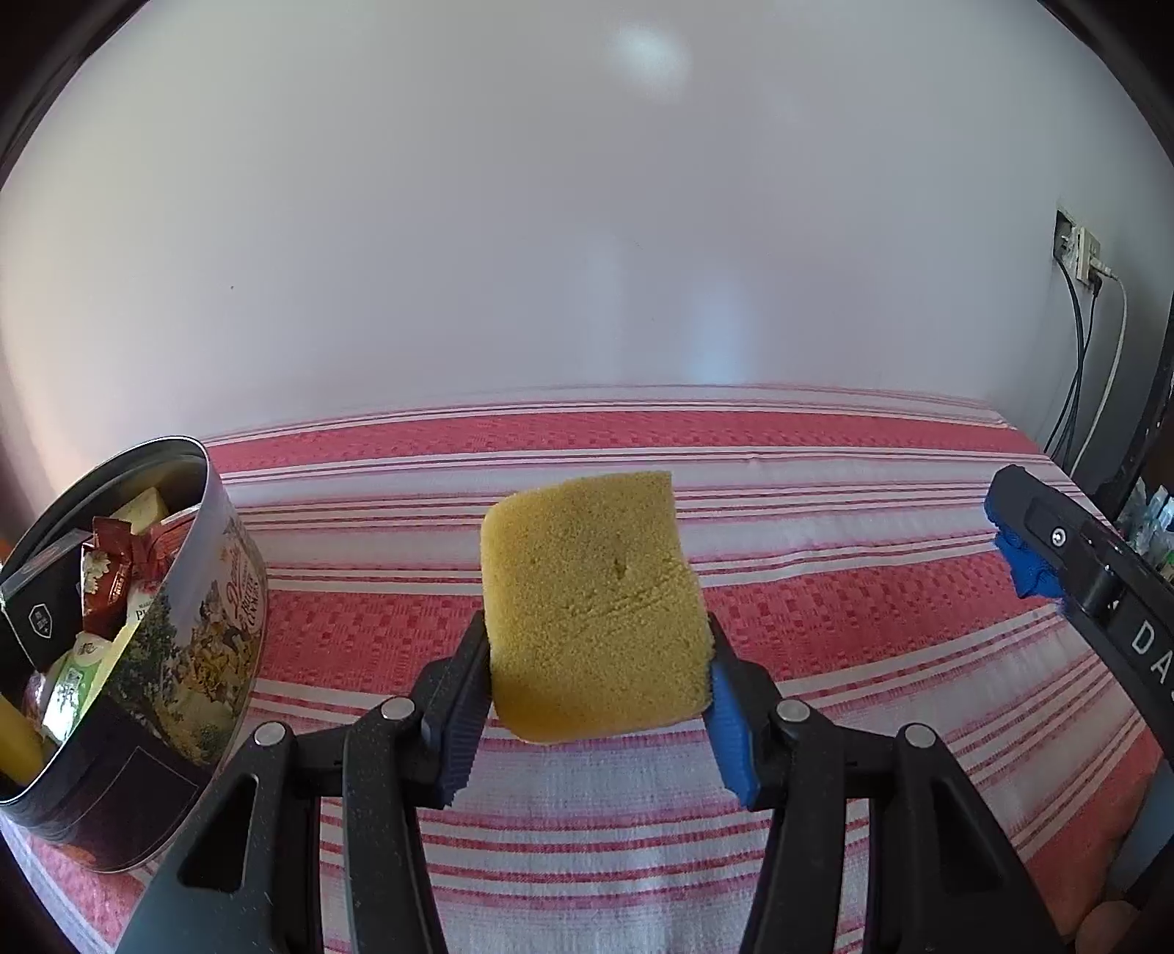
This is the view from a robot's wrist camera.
Input: Let's figure out how wide the yellow sponge at (x=601, y=641) is. Measure in centimetres.
Output: 5
Input: How far into the scene is the yellow sponge at (x=601, y=641), counting from the camera, in centimetres?
Output: 9
